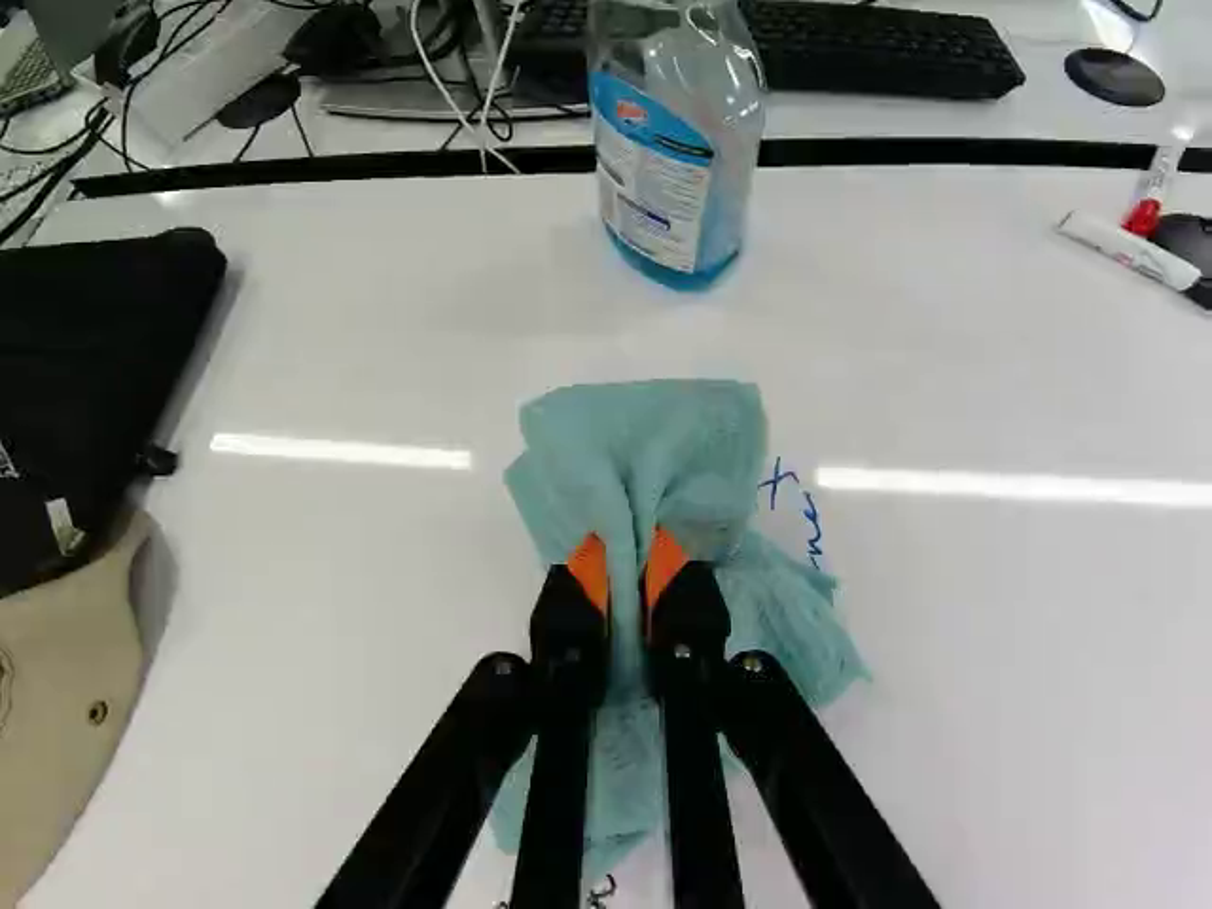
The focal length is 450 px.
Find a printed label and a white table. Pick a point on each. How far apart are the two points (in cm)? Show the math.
Printed label: at (648, 175), depth: about 26.4 cm
White table: at (362, 627), depth: about 25.6 cm
Offset across the image: about 30.9 cm
Depth offset = 26.4 - 25.6 = 0.8 cm
Straight-line distance = sqrt(offset across the image^2 + depth offset^2) = sqrt(30.9^2 + 0.8^2) = 30.9 cm
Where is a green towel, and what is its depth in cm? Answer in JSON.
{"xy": [692, 427], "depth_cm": 16.6}
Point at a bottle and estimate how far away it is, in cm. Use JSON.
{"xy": [718, 114], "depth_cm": 22.9}
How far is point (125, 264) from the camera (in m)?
0.323
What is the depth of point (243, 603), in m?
0.265
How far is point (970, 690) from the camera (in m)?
0.225
